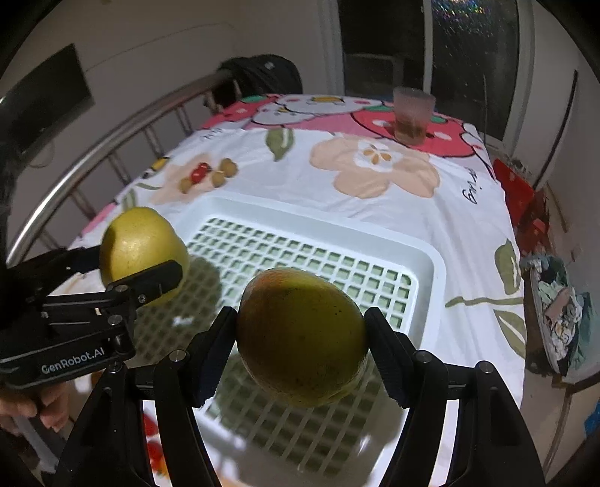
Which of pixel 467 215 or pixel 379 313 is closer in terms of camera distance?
pixel 379 313

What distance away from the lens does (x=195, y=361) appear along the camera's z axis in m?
0.068

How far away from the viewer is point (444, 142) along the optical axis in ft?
1.295

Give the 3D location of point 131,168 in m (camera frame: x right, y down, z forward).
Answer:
(-0.470, -0.230, 0.493)

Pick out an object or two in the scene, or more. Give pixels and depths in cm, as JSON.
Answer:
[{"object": "green-yellow mango", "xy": [302, 333], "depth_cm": 8.2}]

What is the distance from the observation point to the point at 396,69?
1299mm

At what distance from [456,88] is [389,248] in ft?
6.014

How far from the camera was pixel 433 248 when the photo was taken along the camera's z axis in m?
0.200

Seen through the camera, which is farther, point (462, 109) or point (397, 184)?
point (462, 109)

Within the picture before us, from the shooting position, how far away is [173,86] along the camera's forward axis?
111.0cm

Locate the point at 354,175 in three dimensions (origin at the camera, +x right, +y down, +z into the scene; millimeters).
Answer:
(88, -114, 336)

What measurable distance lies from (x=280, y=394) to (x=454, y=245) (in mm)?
254

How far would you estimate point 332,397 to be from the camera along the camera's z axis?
0.084 meters

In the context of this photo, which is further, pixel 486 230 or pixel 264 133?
pixel 264 133

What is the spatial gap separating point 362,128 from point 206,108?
0.574 m

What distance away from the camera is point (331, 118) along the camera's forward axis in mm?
495

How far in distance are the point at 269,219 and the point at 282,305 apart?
18.8cm

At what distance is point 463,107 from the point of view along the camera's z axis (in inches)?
45.76
